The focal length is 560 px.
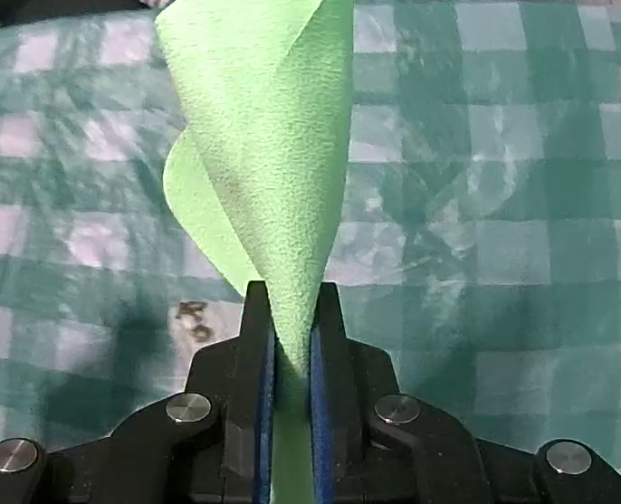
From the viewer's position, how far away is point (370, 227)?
0.26 meters

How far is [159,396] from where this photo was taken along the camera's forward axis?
0.871 ft

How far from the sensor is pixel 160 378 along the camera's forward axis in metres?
0.27

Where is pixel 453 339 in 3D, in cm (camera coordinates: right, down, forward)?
(6.5, 4.1, 24.8)

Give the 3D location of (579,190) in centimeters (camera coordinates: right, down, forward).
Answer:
(13.1, -2.6, 24.9)

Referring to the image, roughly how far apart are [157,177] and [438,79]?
0.15 meters

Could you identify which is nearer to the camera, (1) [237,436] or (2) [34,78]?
(1) [237,436]

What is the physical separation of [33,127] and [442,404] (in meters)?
0.28

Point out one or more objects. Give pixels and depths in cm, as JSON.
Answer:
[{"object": "green-checked cloth", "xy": [538, 210], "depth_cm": 25.1}]

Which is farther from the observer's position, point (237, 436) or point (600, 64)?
point (600, 64)

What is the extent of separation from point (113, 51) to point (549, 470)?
0.32m

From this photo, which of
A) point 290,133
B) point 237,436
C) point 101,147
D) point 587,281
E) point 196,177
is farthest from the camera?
point 101,147

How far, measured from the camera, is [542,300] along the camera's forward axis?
243mm

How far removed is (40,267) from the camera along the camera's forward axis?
0.948 feet

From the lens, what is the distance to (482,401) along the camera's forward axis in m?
0.24

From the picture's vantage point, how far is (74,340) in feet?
0.91

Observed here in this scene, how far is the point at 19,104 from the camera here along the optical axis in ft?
1.02

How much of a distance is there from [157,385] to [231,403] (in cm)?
20.0
